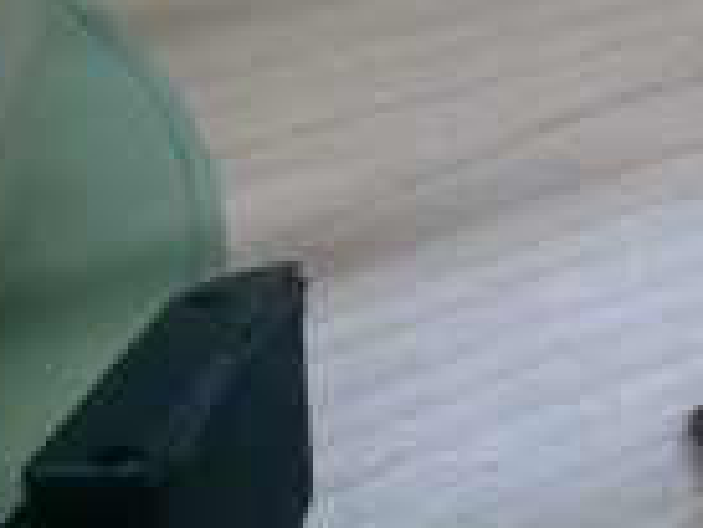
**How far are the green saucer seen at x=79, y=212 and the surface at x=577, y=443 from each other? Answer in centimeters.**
8.4 cm

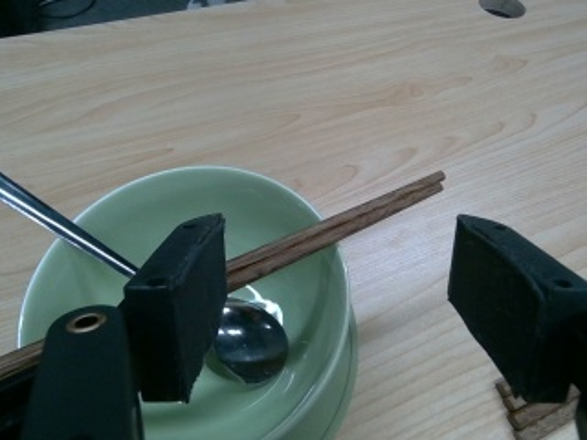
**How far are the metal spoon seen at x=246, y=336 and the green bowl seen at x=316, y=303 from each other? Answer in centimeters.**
3.5 cm

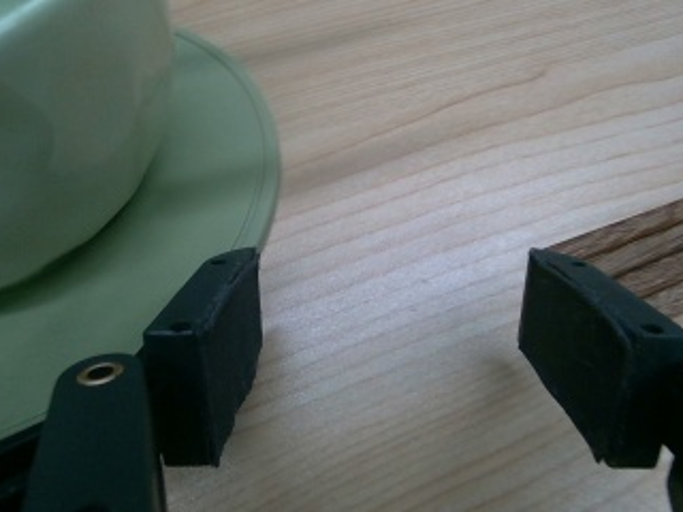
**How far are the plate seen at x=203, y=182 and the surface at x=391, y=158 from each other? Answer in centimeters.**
5.6 cm

